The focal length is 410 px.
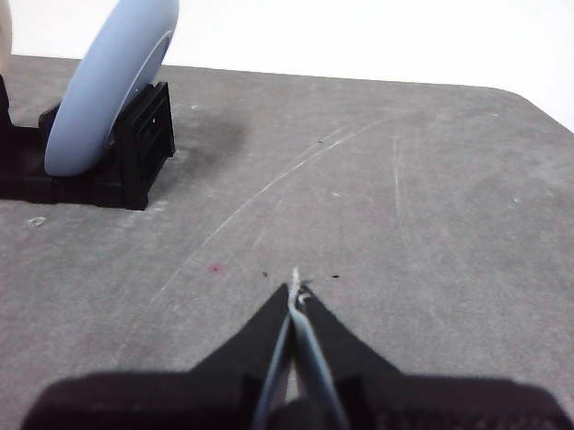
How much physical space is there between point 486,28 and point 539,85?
15.7 cm

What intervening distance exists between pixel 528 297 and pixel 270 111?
1.319 feet

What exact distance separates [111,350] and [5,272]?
0.111 meters

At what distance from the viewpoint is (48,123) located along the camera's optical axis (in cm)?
34.2

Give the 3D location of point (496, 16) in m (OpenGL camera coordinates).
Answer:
(0.347, 0.331, -0.686)

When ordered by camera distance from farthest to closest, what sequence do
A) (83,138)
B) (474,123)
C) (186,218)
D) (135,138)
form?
(474,123)
(186,218)
(135,138)
(83,138)

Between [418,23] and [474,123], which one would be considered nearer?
[474,123]

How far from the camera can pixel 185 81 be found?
665 millimetres

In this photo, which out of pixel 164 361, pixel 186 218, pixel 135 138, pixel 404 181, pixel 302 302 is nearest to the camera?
pixel 302 302

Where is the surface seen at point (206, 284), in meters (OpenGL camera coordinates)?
(-0.057, -0.049, -0.296)

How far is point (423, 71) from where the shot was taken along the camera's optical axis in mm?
740

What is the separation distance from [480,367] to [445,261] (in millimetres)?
100

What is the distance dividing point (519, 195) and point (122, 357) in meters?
0.402

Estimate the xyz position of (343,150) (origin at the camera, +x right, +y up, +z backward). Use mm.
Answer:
(68, 78, -497)

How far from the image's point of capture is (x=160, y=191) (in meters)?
0.393

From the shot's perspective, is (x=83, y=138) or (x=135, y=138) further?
(x=135, y=138)

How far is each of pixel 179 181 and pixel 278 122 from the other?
0.195 meters

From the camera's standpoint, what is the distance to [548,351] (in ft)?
0.873

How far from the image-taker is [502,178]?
0.464 meters

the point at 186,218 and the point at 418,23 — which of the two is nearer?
the point at 186,218

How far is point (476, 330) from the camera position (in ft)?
0.910

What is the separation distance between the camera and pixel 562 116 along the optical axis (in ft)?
2.581

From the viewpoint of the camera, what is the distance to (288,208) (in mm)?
384
